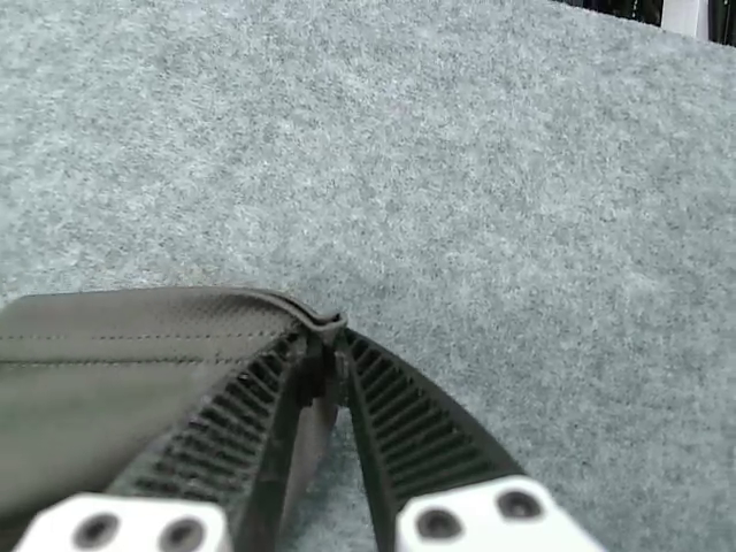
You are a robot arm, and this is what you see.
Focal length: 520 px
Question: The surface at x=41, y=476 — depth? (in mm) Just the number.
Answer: 144

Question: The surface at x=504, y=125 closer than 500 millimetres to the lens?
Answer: yep

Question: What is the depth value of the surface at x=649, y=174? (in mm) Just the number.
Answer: 194

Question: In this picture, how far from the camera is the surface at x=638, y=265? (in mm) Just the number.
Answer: 186

